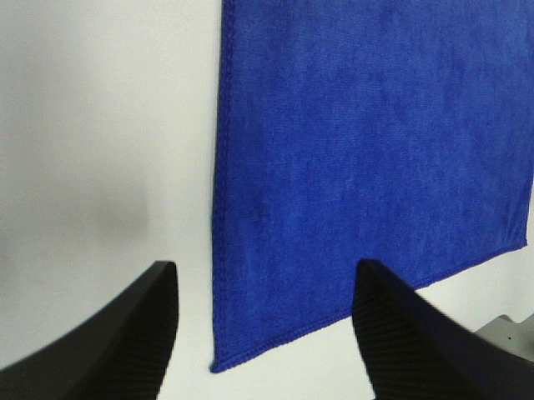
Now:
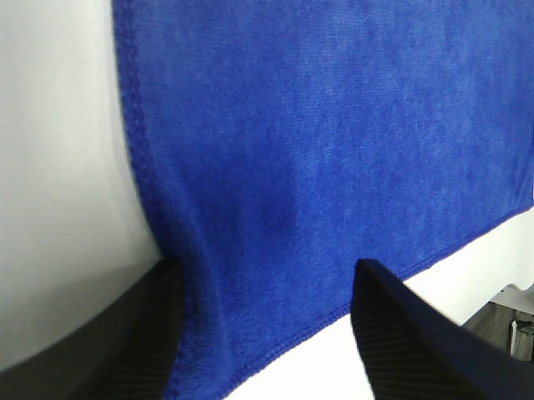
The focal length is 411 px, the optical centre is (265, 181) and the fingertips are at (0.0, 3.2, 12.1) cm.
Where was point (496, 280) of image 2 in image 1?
[490, 308]
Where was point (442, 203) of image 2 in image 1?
[440, 233]
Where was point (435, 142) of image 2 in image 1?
[434, 182]
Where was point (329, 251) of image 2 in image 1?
[346, 259]
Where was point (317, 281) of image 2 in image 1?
[336, 282]
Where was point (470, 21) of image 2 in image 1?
[465, 88]
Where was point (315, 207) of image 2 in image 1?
[337, 224]
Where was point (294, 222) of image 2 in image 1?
[322, 233]
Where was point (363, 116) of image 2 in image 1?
[376, 158]
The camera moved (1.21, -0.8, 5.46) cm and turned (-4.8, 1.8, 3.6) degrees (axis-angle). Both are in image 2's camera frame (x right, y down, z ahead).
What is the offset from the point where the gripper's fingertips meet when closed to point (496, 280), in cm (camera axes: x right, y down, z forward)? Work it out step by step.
Same point in image 1: (490, 308)
Lens distortion: small
Without the rotation = (490, 308) rotated by (4.8, -1.8, -3.6) degrees = (475, 256)
Shift in y = 256 - 280 = -24 px
Pixels from centre = 256 - 181 = 75 px
Depth = (focal length * move down - pixels from centre * move ahead) / shift = (411 * (-0.8) - 75 * 5.46) / (-24) = (-328.8 - 409.5) / (-24) = -738.3 / (-24) = 30.8 cm
Right of the camera ~ 17.1 cm
Down from the camera ~ 7.3 cm
Offset = (right, down, depth) - fingertips = (17.1, 7.3, 30.8) - (0.0, 3.2, 12.1) = (17.1, 4.1, 18.7) cm
Would the fingertips close on that exact spot? no
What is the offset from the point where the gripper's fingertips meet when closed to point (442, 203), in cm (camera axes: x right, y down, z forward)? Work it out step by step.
Same point in image 1: (440, 233)
Lens distortion: small
Without the rotation = (440, 233) rotated by (4.8, -1.8, -3.6) degrees = (426, 187)
Shift in x = 426 - 442 = -16 px
Pixels from centre = 426 - 265 = 161 px
Depth = (focal length * move right - pixels from centre * move ahead) / shift = (411 * 1.21 - 161 * 5.46) / (-16) = (497.31 - 879.06) / (-16) = -381.75 / (-16) = 23.9 cm
Right of the camera = (x - centre x) * depth / focal length = (442 - 265) * 23.9 / 411 = 10.3 cm
Down from the camera = (y - centre y) * depth / focal length = (203 - 181) * 23.9 / 411 = 1.3 cm
Offset = (right, down, depth) - fingertips = (10.3, 1.3, 23.9) - (0.0, 3.2, 12.1) = (10.3, -1.9, 11.8) cm
Would the fingertips close on that exact spot? no
